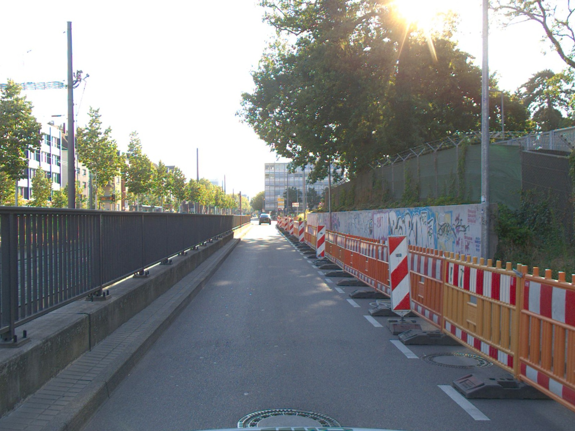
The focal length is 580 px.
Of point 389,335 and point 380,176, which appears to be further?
point 380,176

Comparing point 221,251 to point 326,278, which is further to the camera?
point 221,251

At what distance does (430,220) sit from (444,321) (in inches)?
390

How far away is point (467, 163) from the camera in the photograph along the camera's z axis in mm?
18533

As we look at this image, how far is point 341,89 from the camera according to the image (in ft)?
111

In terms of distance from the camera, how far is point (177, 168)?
60.1m

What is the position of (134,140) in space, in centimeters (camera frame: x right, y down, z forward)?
(-1068, -498, 4036)

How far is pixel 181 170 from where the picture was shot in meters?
60.0

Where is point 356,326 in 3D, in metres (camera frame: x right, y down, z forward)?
(0.99, 1.53, 8.40)

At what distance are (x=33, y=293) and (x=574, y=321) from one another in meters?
4.34

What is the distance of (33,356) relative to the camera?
4242mm

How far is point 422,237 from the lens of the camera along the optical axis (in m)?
17.9

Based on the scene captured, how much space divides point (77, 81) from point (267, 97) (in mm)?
21279

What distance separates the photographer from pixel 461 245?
14.4m

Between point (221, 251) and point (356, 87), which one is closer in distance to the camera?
point (221, 251)

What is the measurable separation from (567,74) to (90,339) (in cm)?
2753

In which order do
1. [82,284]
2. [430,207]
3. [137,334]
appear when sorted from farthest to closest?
[430,207], [137,334], [82,284]

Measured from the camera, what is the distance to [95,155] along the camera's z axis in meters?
29.8

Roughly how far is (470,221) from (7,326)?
37.7ft

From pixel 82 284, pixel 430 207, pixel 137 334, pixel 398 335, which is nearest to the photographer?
pixel 82 284

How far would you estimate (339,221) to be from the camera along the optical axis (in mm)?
37818

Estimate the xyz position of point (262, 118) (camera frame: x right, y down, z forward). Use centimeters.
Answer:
(-199, -742, 4637)

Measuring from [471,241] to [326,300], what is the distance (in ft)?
14.7
